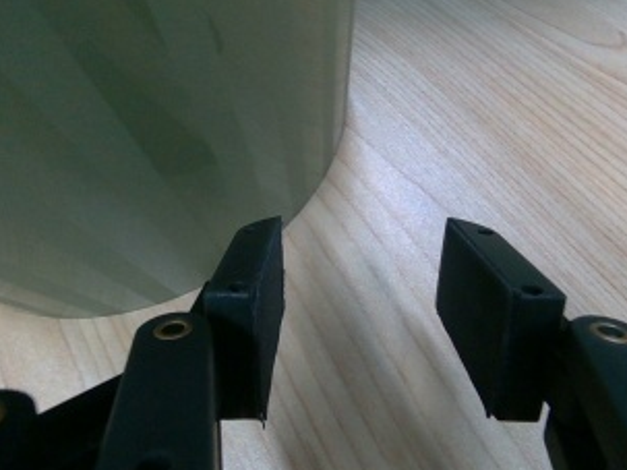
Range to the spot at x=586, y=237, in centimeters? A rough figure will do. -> ~13 centimeters
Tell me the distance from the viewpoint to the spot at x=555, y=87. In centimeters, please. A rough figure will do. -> ~16 centimeters
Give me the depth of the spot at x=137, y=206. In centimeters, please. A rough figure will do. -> ~9 centimeters
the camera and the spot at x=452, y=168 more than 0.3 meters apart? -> no
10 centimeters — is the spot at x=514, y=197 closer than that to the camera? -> no
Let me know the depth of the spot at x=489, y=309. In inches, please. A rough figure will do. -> ~3 inches
